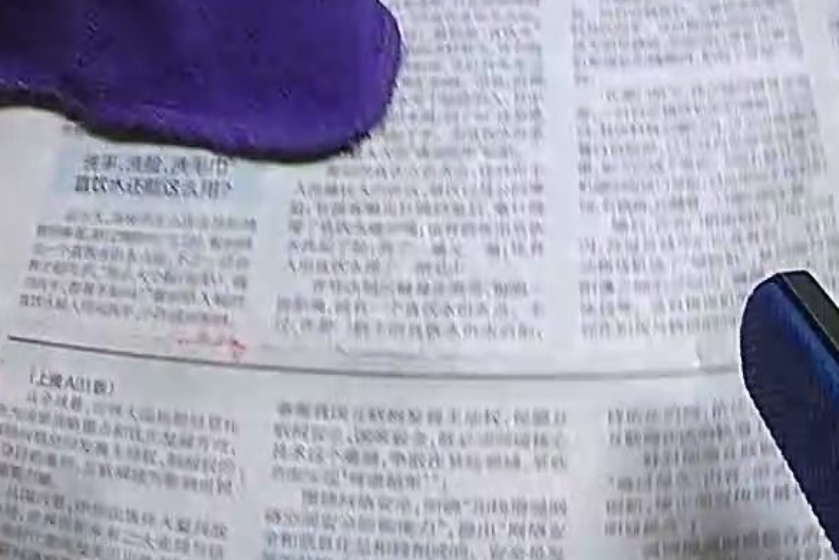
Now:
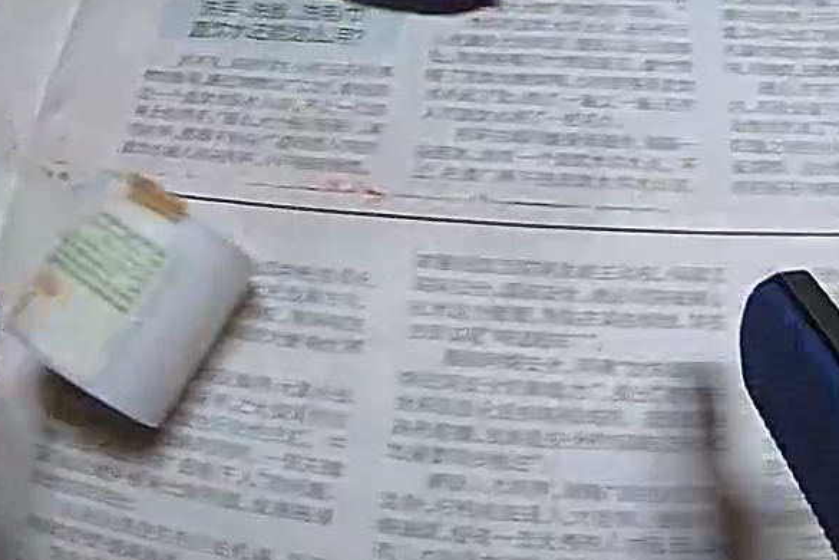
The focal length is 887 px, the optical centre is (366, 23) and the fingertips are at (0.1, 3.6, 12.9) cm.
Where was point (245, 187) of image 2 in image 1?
[125, 339]
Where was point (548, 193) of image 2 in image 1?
[399, 342]
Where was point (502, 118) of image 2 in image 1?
[356, 269]
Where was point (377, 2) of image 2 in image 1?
[242, 154]
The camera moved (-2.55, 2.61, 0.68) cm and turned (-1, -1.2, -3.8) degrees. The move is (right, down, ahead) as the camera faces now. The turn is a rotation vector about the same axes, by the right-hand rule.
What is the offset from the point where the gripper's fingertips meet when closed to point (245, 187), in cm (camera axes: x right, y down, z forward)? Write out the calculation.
Match in image 1: (125, 339)
Lens distortion: too large to triangulate
Depth ≈ 15.4 cm
Right of the camera = (x - centre x) * depth / focal length = (245 - 366) * 15.4 / 887 = -2.1 cm
Down from the camera = (y - centre y) * depth / focal length = (187 - 23) * 15.4 / 887 = 2.8 cm
Offset = (right, down, depth) - fingertips = (-2.1, 2.8, 15.4) - (0.1, 3.6, 12.9) = (-2.2, -0.8, 2.5) cm
Would the fingertips close on that exact spot? no
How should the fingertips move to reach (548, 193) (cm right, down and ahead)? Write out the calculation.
Match in image 1: (399, 342)
Lens distortion: small
Corrected for the turn = (399, 342) rotated by (1, 1.2, 3.8) degrees = (397, 327)
Parallax in x = 397 - 548 = -151 px
Pixels from centre = 397 - 366 = 31 px
Depth = (focal length * move right - pixels from centre * move ahead) / parallax = (887 * (-2.55) - 31 * 0.68) / (-151) = (-2261.85 - 21.08) / (-151) = -2282.93 / (-151) = 15.1 cm
Right of the camera = (x - centre x) * depth / focal length = (548 - 366) * 15.1 / 887 = 3.1 cm
Down from the camera = (y - centre y) * depth / focal length = (193 - 23) * 15.1 / 887 = 2.9 cm
Offset = (right, down, depth) - fingertips = (3.1, 2.9, 15.1) - (0.1, 3.6, 12.9) = (3.0, -0.7, 2.2) cm
Would the fingertips close on that exact spot? no
